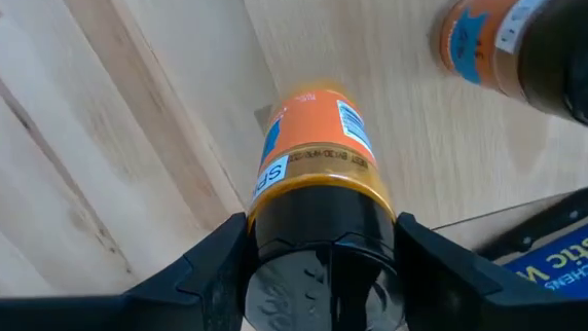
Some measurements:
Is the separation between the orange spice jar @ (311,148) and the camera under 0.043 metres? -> no
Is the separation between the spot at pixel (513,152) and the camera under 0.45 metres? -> yes
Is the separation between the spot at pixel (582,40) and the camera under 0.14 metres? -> yes
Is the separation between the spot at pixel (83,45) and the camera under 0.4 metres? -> yes
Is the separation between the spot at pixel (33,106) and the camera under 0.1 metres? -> no
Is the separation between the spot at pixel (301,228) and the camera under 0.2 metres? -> yes
